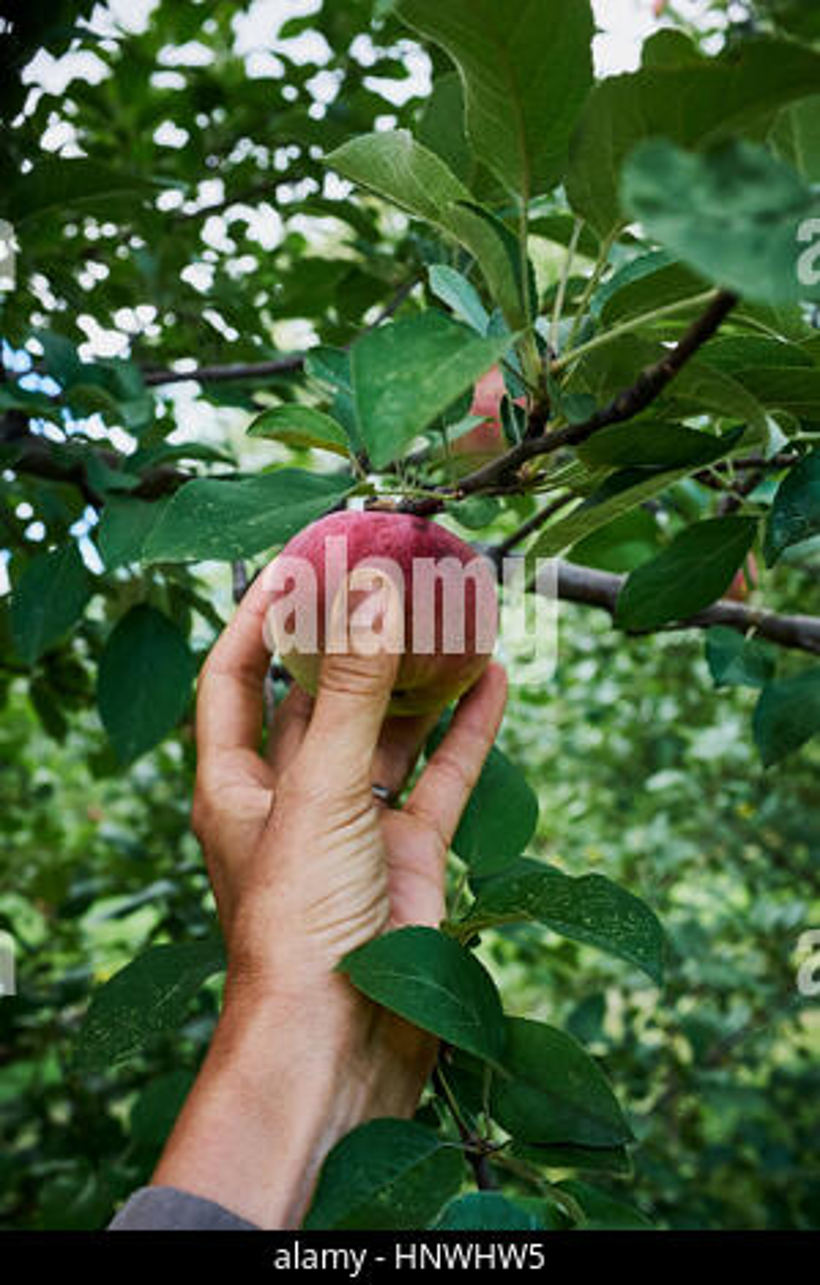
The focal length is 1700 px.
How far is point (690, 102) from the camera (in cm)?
42.7
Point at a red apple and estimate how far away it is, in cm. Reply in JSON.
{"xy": [425, 597], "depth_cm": 59.4}
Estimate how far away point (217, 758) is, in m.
0.625
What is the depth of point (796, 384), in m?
0.488
